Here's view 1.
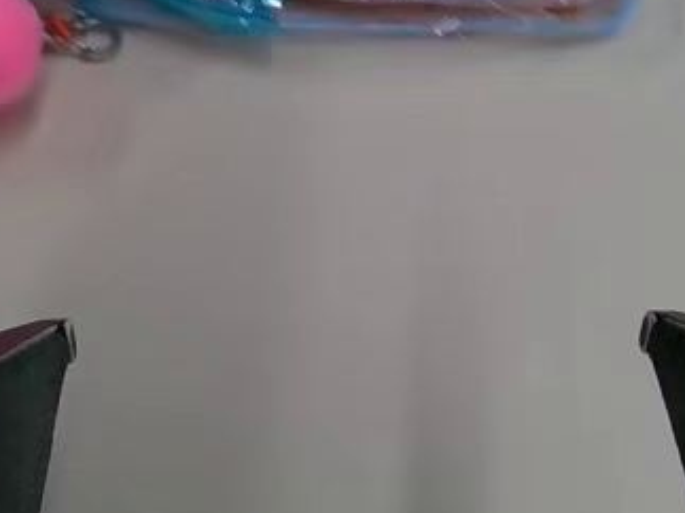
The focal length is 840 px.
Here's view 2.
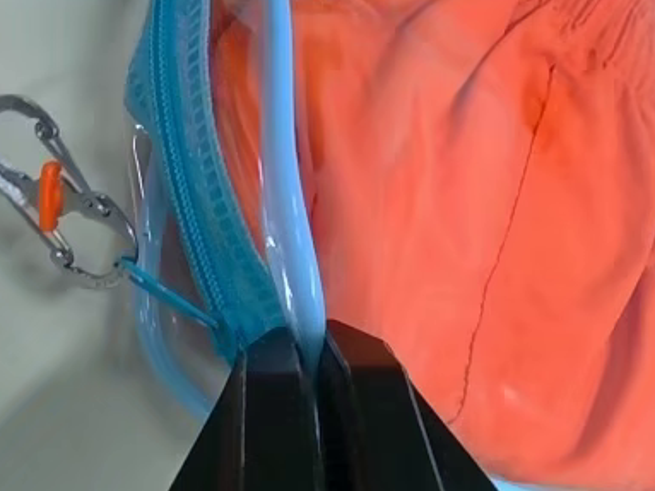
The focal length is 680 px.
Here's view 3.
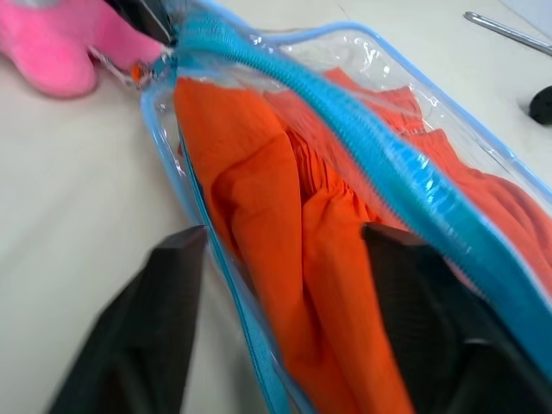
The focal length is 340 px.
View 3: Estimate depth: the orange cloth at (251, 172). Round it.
14 centimeters
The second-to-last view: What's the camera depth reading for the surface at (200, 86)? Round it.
10 centimeters
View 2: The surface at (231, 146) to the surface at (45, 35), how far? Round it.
7 centimeters
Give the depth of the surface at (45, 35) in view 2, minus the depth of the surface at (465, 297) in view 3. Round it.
8 centimeters
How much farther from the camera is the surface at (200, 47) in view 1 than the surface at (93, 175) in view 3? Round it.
6 centimeters
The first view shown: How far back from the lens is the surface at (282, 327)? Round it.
18 centimeters
